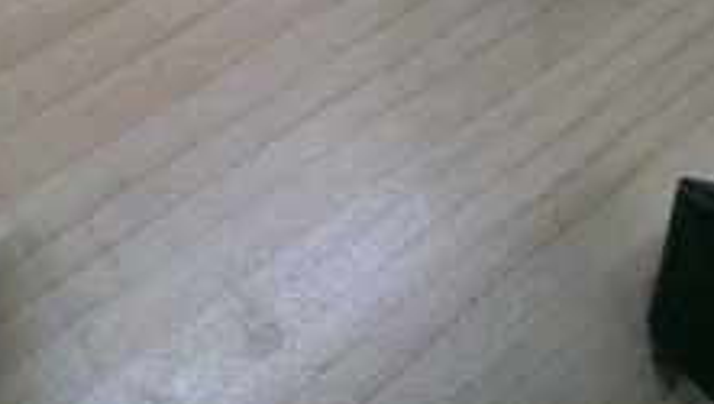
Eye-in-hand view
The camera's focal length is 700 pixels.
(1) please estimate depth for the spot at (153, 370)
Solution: around 95 mm
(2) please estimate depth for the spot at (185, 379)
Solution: around 96 mm
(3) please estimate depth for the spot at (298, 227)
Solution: around 106 mm
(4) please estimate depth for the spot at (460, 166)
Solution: around 114 mm
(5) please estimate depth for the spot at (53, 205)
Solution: around 102 mm
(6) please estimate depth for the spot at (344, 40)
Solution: around 120 mm
